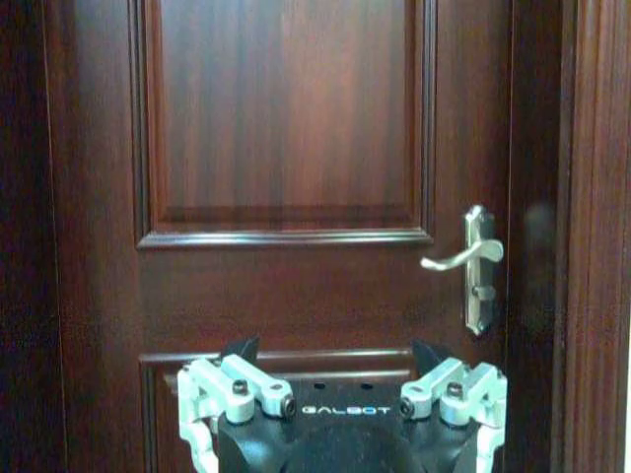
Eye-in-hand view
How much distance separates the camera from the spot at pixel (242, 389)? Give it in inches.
6.4
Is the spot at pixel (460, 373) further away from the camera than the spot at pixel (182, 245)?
No.
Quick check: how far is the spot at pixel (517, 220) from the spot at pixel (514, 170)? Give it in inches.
2.2
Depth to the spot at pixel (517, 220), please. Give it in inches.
19.0
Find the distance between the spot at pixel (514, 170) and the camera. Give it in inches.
19.2
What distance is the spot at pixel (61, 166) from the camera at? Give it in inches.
18.9
